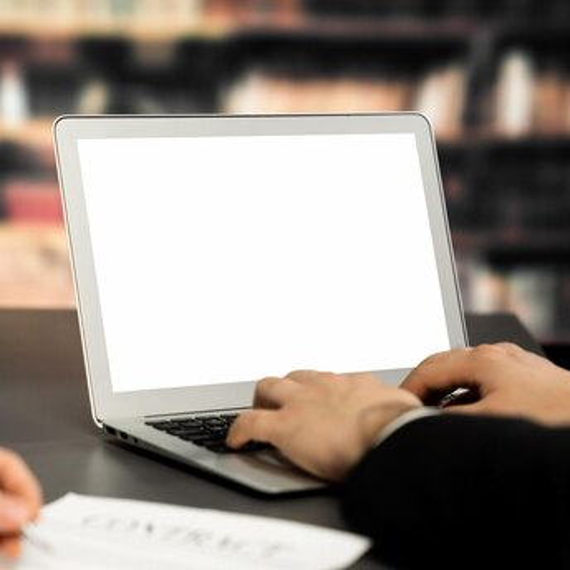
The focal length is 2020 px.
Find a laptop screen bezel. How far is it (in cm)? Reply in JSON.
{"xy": [196, 130], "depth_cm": 167.8}
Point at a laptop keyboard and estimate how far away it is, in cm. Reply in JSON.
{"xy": [204, 431], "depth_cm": 152.3}
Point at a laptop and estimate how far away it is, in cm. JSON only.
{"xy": [249, 265], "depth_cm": 166.3}
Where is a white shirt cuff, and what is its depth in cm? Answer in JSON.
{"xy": [405, 421], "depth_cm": 132.8}
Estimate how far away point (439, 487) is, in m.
1.250
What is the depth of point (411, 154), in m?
1.771
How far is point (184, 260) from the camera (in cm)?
163.9
